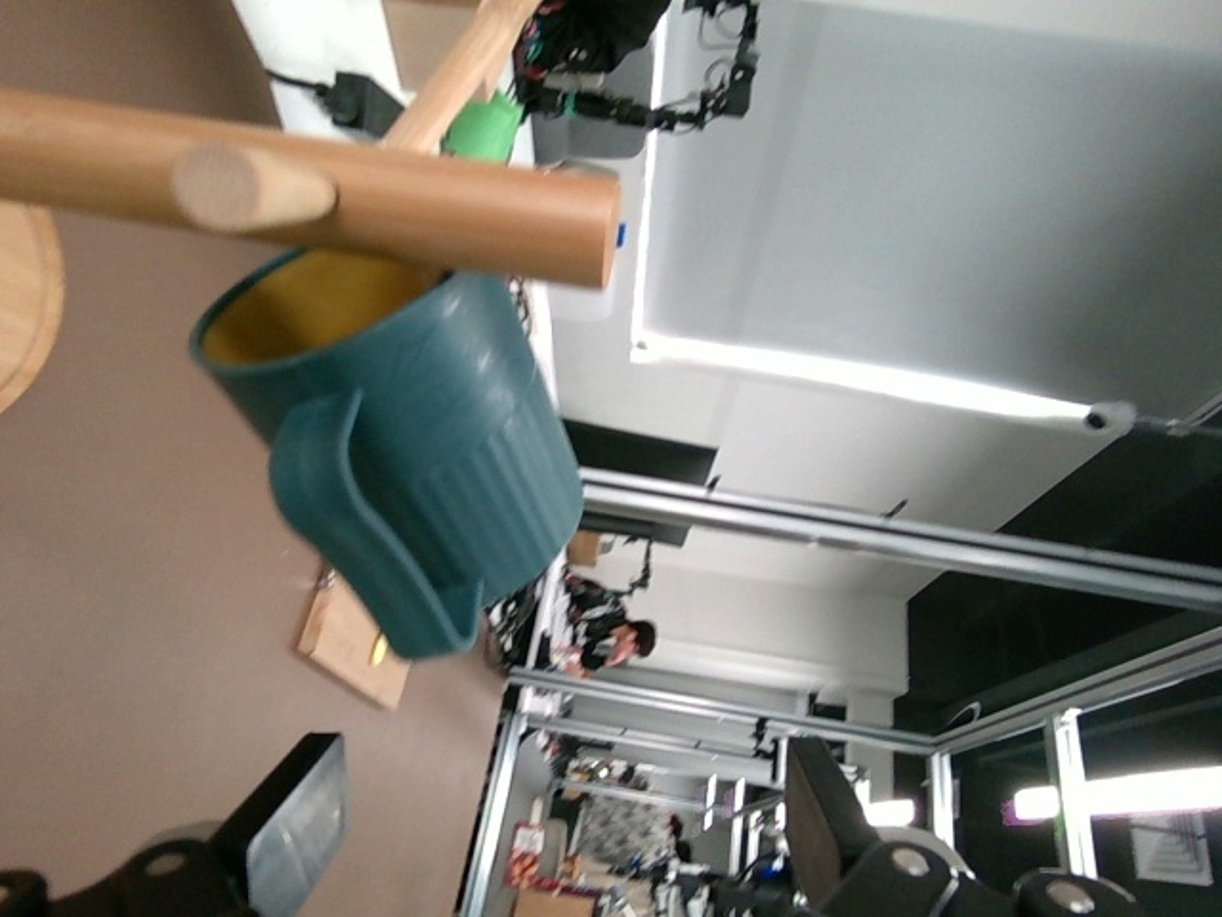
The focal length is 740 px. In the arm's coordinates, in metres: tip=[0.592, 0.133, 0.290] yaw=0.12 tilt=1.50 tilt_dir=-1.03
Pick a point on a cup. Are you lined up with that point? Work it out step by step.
Cup: at (430, 469)
Spot straight below the gripper: left of the image
Gap right in the image ≈ 0.056 m
Gap up in the image ≈ 0.008 m
Image right, in the arm's axes = (cos(yaw), sin(yaw)) = (cos(0.12), sin(0.12)) = (0.993, 0.120)
Image up, in the arm's axes = (-sin(yaw), cos(yaw)) = (-0.120, 0.993)
Move = gap right · image right + gap up · image up = 0.056 · (0.993, 0.120) + 0.008 · (-0.120, 0.993) = (0.055, 0.015) m
Goal = tip + move = (0.592, 0.133) + (0.055, 0.015) = (0.647, 0.148) m
Length of the move = √(0.055² + 0.015²) = 0.057 m
Lined up (within 0.02 m)? 0.057 ≥ 0.02, so no
